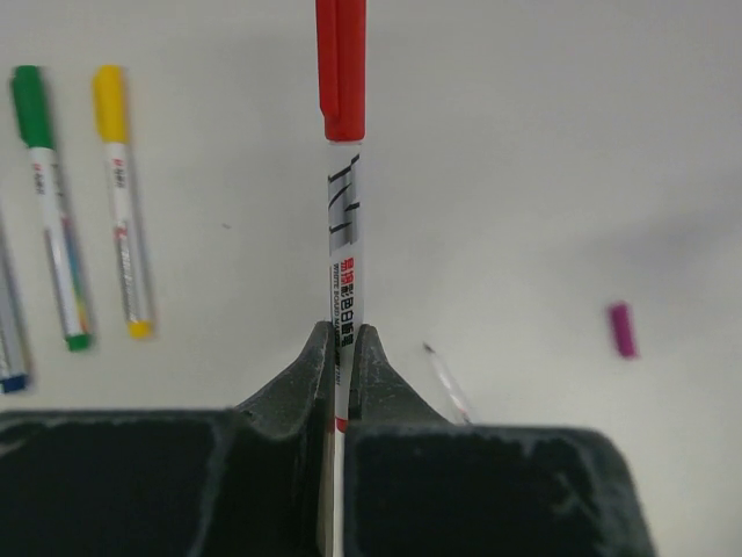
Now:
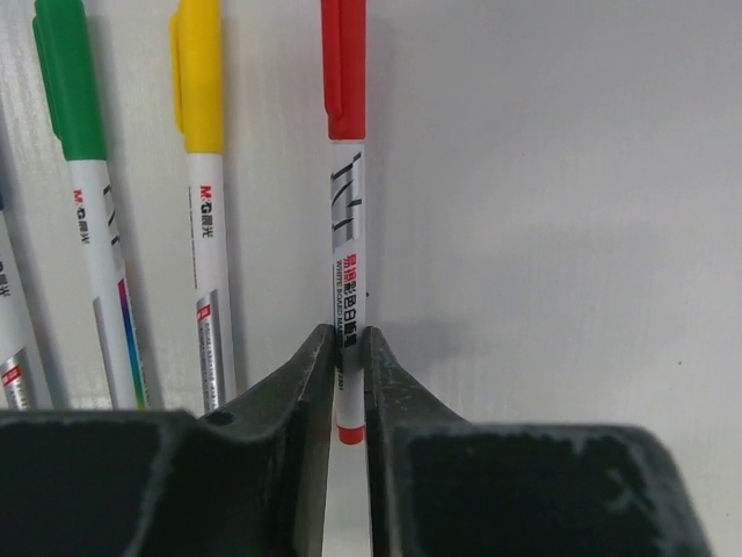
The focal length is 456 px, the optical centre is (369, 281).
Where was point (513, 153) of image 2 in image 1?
[303, 141]
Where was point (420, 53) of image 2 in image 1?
[238, 92]
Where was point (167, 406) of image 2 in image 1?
[95, 309]
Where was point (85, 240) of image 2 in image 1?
[38, 194]
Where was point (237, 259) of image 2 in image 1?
[139, 208]
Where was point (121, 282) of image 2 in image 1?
[62, 221]
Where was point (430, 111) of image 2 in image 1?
[250, 121]
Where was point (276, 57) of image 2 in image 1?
[154, 96]
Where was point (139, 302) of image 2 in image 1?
[74, 238]
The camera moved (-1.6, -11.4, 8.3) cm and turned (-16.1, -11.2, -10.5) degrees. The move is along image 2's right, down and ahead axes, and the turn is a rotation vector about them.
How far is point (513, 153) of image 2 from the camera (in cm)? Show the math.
Match in image 1: (303, 141)
Lens distortion: small
Without the rotation = (303, 141) rotated by (16.1, 11.2, 10.5) degrees = (433, -19)
Parallax in y = -19 - 153 = -172 px
Pixels from centre = -19 - 281 = -300 px
Depth = (focal length × move down - pixels from centre × move ahead) / parallax = (456 × (-11.4) - (-300) × 8.3) / (-172) = (-5198.4 - (-2490)) / (-172) = -2708.4 / (-172) = 15.7 cm
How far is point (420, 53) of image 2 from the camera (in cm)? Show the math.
Match in image 1: (238, 92)
Lens distortion: small
Without the rotation = (238, 92) rotated by (16.1, 11.2, 10.5) degrees = (370, -90)
Parallax in y = -90 - 53 = -143 px
Pixels from centre = -90 - 281 = -371 px
Depth = (focal length × move down - pixels from centre × move ahead) / parallax = (456 × (-11.4) - (-371) × 8.3) / (-143) = (-5198.4 - (-3079.3)) / (-143) = -2119.1 / (-143) = 14.8 cm
